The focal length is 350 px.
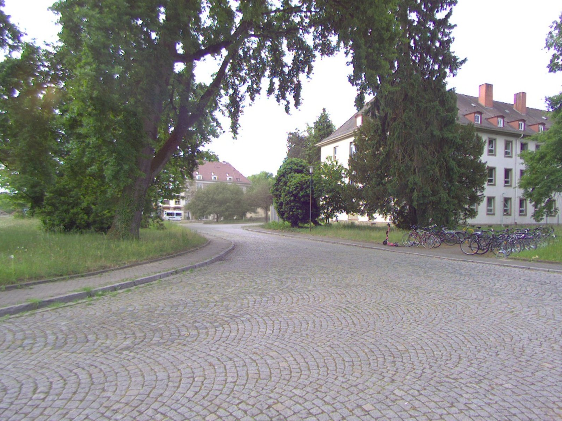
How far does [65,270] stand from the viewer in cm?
789

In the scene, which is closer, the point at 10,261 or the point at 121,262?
the point at 10,261

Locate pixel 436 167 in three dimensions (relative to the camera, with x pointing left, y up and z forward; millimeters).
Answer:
(-11293, 3017, 25667)

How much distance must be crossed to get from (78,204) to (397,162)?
68.1 ft

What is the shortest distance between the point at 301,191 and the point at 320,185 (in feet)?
5.98

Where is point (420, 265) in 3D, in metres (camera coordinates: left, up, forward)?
(-4.19, -1.59, 10.56)

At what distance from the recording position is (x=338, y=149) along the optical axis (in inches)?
1901

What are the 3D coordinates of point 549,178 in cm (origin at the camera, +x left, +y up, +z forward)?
(-2168, 246, 2885)

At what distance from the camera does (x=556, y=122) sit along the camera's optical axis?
3032 centimetres

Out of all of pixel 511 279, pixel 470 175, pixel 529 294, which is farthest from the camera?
pixel 470 175

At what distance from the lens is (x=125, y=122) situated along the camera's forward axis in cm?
908

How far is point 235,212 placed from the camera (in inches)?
2642

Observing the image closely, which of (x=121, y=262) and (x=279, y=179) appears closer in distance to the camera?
(x=121, y=262)

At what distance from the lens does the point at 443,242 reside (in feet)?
64.1

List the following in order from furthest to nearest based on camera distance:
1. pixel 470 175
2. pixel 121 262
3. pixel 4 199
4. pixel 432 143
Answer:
pixel 4 199, pixel 470 175, pixel 432 143, pixel 121 262

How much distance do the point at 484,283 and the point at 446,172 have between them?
695 inches

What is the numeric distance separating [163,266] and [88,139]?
3.71 meters

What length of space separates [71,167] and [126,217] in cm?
340

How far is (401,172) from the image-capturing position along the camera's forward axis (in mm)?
24293

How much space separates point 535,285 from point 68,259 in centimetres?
1082

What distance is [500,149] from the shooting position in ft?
145

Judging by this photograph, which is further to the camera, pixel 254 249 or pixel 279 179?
pixel 279 179

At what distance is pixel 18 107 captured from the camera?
11.5 m
